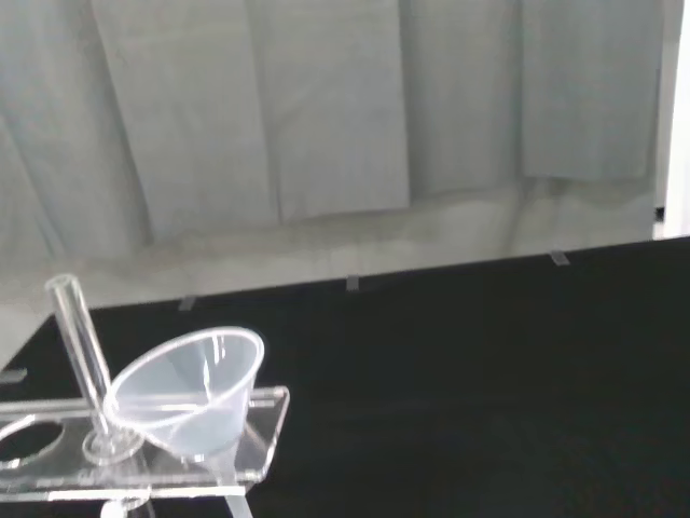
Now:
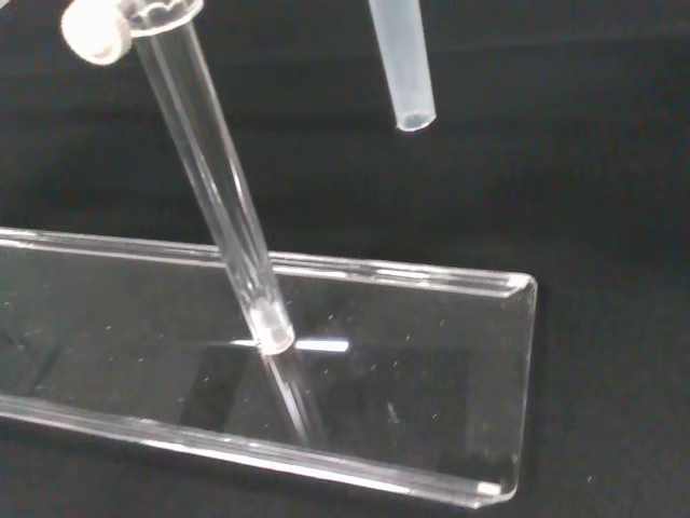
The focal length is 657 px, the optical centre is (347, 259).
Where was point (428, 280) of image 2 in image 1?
out of view
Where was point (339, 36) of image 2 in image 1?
hidden
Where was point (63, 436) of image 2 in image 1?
out of view
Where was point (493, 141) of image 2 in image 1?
[316, 489]
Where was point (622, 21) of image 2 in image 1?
[392, 399]
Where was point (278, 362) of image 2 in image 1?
out of view
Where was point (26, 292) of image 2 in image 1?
out of view
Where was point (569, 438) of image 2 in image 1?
out of view
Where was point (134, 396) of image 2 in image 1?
out of view
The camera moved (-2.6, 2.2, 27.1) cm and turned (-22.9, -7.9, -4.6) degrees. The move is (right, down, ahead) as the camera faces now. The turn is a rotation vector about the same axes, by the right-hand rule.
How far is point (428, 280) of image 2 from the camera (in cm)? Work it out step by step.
Match in image 1: out of view, so can't triangulate
Depth by eye ≈ 28.3 cm
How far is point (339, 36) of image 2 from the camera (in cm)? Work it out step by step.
Match in image 1: hidden, so can't triangulate
Depth by eye ≈ 44.9 cm
